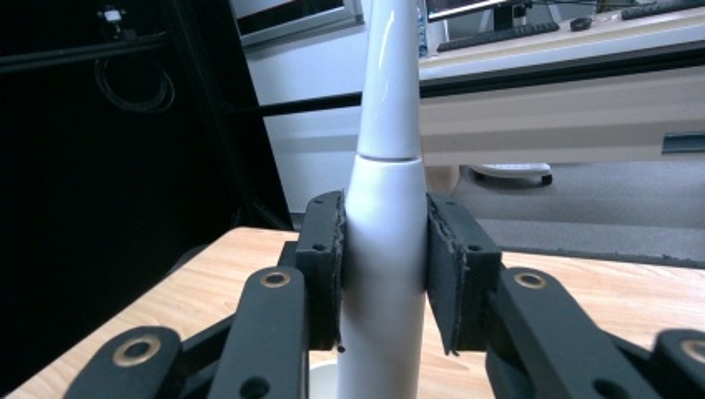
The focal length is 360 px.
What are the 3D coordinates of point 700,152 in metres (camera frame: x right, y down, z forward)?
(1.035, -0.140, 1.067)

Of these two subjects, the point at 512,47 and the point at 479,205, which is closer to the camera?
the point at 512,47

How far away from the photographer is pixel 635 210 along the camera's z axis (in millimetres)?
1433

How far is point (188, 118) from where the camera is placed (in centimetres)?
147.9

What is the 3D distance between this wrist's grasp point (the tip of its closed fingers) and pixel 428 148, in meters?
1.393

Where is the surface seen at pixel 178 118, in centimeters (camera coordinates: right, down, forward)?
(-69.2, -32.1, 144.0)

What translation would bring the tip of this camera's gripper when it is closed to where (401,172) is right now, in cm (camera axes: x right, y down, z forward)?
(0.3, -1.3, -2.4)

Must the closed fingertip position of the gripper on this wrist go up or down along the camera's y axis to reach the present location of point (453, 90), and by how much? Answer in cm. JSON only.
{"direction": "up", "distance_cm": 30.9}

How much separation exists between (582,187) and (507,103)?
73.3 cm

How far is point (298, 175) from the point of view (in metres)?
1.733

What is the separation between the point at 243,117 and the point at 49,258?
79.2 centimetres

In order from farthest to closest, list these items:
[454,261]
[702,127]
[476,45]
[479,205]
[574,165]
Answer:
[574,165] → [479,205] → [476,45] → [702,127] → [454,261]

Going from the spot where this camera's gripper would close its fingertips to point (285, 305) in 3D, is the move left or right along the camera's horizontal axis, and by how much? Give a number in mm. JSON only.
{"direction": "left", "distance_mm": 20}

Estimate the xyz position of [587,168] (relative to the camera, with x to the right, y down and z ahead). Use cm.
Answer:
(119.2, -15.4, 181.5)

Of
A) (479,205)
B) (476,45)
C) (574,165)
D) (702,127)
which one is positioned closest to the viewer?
(702,127)

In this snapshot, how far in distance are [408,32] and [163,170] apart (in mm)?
1500

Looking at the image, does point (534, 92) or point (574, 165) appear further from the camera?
point (574, 165)

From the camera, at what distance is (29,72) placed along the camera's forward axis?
1.027m

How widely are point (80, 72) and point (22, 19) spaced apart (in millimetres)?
174

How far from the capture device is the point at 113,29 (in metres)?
1.218

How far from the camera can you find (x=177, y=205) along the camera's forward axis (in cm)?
144.3

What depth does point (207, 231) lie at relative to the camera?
1.572 meters

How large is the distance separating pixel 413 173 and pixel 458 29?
1.676 metres

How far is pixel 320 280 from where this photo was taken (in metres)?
0.076

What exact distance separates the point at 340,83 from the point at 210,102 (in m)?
0.521

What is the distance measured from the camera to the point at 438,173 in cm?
171.1

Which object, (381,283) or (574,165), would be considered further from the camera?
(574,165)
